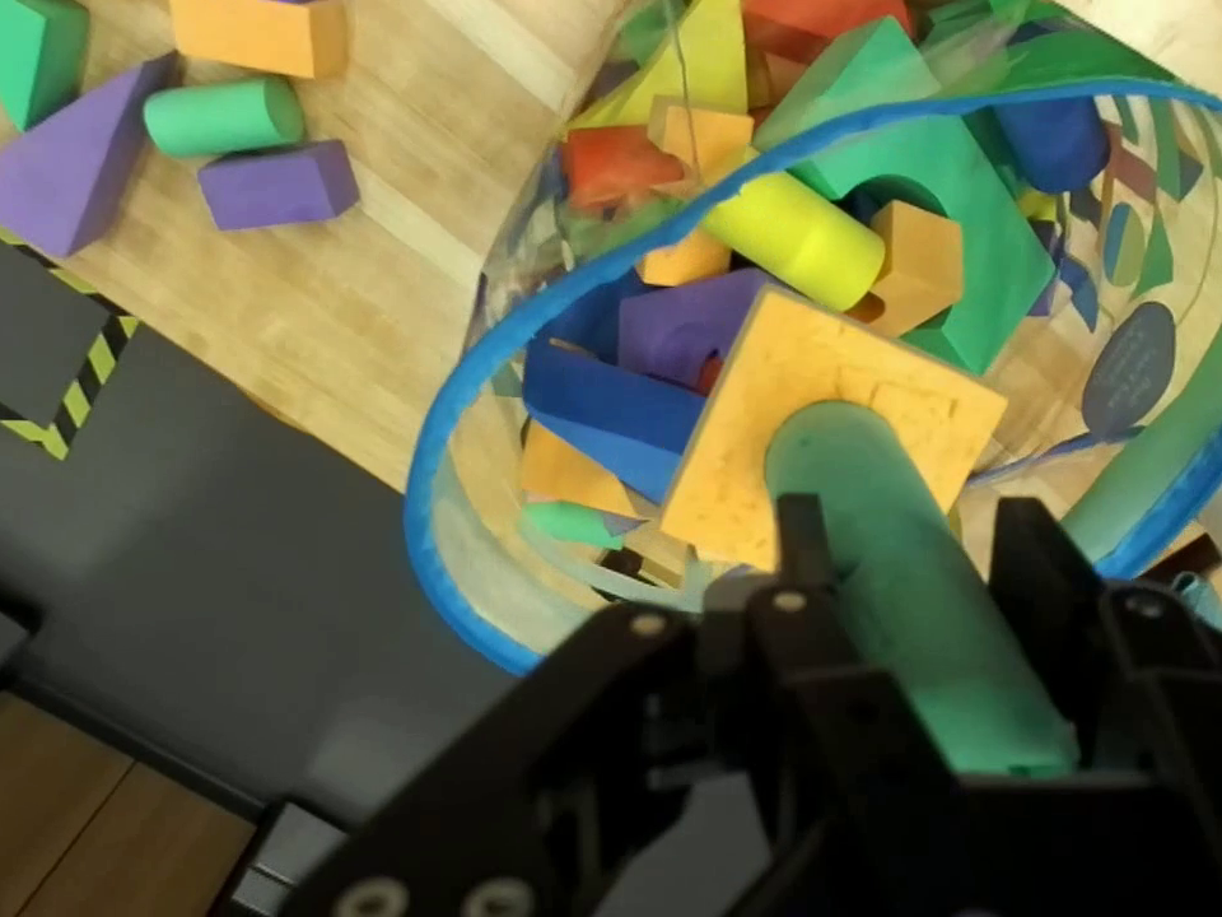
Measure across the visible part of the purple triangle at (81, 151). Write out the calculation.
Actual span ≈ 6.7 cm
Edge pixels: (57, 113), (119, 210)
Span in the image = sqrt((119 - 57)^2 + (210 - 113)^2) = 115 px
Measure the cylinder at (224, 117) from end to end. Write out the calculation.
Actual span ≈ 8.2 cm
Edge pixels: (148, 128), (299, 108)
Span in the image = sqrt((299 - 148)^2 + (128 - 108)^2) = 152 px
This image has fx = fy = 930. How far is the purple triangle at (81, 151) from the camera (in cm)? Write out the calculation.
Depth = focal length * actual span / span in the image = 930 * 6.7 / 115 = 54.2 cm
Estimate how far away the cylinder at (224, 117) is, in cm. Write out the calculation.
Depth = focal length * actual span / span in the image = 930 * 8.2 / 152 = 50.2 cm
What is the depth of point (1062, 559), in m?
0.14
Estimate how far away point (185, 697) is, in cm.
234.7
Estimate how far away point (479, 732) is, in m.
0.10
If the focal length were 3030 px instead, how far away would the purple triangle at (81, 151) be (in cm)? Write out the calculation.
Depth = focal length * actual span / span in the image = 3030 * 6.7 / 115 = 176.5 cm
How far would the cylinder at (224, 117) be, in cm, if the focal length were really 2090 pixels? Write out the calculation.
Depth = focal length * actual span / span in the image = 2090 * 8.2 / 152 = 112.8 cm
